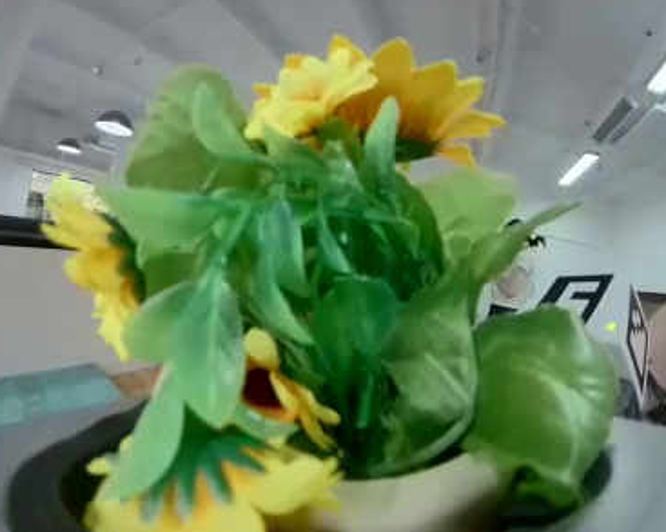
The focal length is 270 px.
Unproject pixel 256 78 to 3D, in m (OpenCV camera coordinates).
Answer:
(-1.141, -2.854, 3.591)

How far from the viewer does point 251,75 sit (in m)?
3.498

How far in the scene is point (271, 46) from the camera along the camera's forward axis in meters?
2.933

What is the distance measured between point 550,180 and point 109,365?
19.614ft

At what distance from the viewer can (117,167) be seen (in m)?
4.839

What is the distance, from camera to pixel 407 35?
95.27 inches

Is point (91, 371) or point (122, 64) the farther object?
point (122, 64)

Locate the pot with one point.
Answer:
[367,531]

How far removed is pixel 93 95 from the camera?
3250 millimetres

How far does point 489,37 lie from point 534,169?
309.1cm

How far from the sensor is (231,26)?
251.4cm

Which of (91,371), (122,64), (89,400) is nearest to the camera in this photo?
(89,400)

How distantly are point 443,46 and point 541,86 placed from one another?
49.11 inches

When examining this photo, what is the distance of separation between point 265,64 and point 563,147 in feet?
14.969

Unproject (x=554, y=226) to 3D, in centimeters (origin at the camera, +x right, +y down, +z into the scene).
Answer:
(389.9, -69.3, 406.8)

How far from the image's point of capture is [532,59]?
2.083 meters

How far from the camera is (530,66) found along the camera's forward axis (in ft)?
7.167
